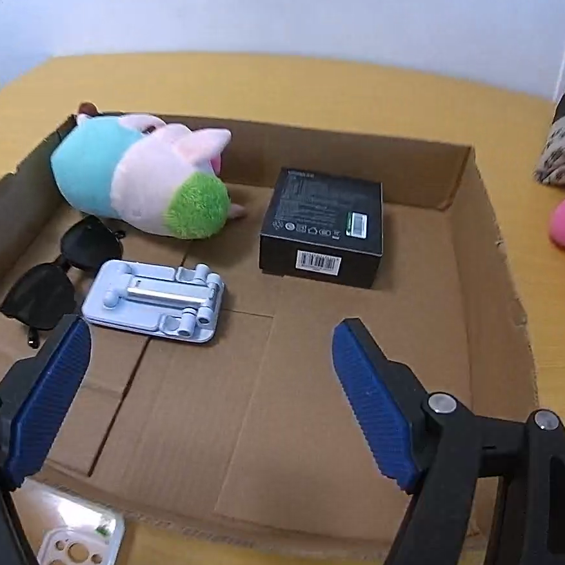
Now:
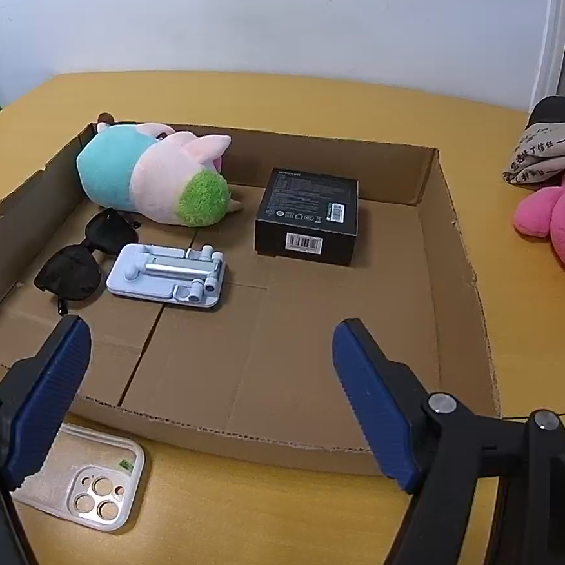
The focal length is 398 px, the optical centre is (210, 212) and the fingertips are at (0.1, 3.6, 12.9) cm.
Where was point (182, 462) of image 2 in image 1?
[168, 533]
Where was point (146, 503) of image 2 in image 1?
out of view
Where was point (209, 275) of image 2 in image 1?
[203, 303]
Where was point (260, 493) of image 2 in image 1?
out of view
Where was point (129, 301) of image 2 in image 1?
[108, 332]
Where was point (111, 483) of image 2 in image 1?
[87, 550]
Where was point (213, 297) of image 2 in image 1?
[207, 330]
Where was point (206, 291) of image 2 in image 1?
[199, 323]
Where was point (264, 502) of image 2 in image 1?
out of view
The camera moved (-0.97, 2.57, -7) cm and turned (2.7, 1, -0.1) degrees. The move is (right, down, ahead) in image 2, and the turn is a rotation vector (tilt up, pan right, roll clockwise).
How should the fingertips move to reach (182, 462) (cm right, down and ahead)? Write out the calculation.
Same point in image 1: (168, 533)
Lens distortion: too large to triangulate
Depth by eye ≈ 24.9 cm
Right of the camera ≈ -2.0 cm
Down from the camera ≈ 18.3 cm
From the fingertips = (right, down, depth) - fingertips = (-2.0, 18.3, 24.9) - (0.1, 3.6, 12.9) = (-2.1, 14.7, 12.0) cm
Would the fingertips close on that exact spot? no
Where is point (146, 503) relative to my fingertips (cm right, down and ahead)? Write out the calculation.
Same point in image 1: out of view, so can't triangulate
Depth by eye ≈ 22.2 cm
Right of the camera ≈ -4.5 cm
Down from the camera ≈ 20.4 cm
From the fingertips = (right, down, depth) - fingertips = (-4.5, 20.4, 22.2) - (0.1, 3.6, 12.9) = (-4.6, 16.8, 9.3) cm
Would the fingertips close on that exact spot? no
